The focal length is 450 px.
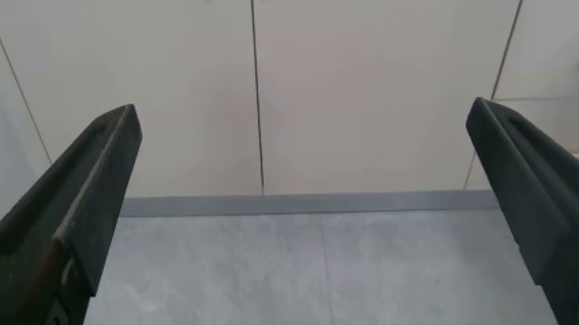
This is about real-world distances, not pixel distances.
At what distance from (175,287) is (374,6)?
2.123ft

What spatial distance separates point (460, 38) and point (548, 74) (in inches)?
7.08

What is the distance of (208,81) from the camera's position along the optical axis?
2.443 feet

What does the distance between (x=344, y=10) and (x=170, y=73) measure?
0.30 metres

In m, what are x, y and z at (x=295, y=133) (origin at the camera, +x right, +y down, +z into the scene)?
(0.009, -0.055, 0.826)

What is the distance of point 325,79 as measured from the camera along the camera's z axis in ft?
2.47

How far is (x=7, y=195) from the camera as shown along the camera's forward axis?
0.76 m

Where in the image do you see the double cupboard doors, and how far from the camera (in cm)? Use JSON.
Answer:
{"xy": [246, 22], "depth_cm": 68.0}

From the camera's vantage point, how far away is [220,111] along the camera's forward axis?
2.579ft

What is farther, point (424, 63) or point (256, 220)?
point (256, 220)

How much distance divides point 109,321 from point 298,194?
0.44 meters

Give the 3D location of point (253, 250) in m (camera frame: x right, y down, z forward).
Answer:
(-0.080, 0.188, 0.964)

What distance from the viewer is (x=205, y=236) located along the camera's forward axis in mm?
987

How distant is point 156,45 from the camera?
0.70m

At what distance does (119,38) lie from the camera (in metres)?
0.69

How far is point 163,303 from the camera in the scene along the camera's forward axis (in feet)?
2.86

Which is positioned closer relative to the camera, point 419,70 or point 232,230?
point 419,70

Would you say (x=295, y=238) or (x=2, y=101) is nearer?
(x=2, y=101)
